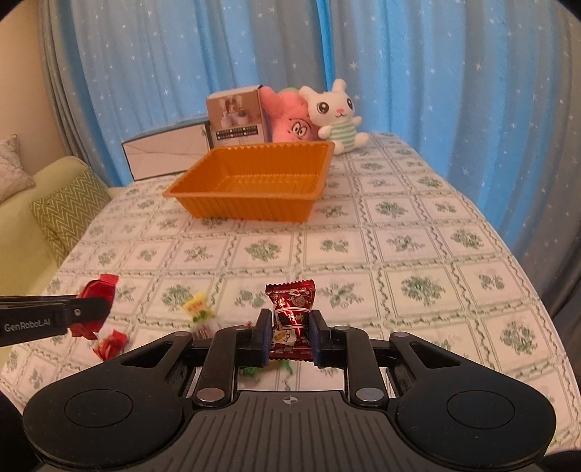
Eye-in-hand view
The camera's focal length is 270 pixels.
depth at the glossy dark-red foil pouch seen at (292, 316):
14 cm.
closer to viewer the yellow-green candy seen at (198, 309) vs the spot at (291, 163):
The yellow-green candy seen at (198, 309).
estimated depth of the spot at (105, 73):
88 cm.
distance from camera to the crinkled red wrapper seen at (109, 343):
26 cm.
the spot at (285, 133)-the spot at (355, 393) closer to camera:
The spot at (355, 393).
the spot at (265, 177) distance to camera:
56 cm.
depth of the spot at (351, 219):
42 cm.
